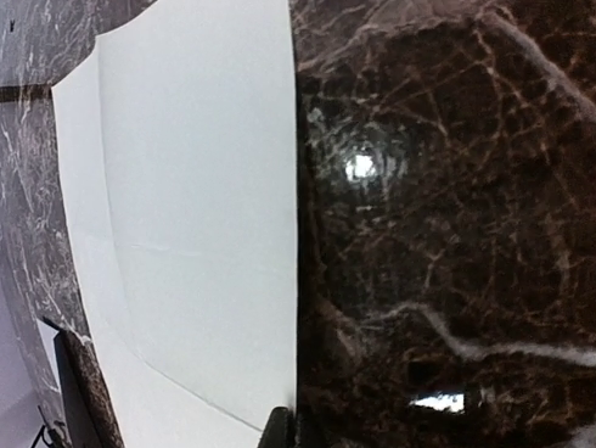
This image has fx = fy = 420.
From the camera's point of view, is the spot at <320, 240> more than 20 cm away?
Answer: No.
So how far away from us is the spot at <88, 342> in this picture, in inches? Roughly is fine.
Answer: 10 in.
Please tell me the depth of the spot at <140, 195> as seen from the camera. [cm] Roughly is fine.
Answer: 14 cm.
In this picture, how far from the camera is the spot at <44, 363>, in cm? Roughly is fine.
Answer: 45 cm.
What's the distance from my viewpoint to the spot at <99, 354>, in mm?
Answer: 227 mm.
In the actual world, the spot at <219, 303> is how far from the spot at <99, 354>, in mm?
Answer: 159 mm.
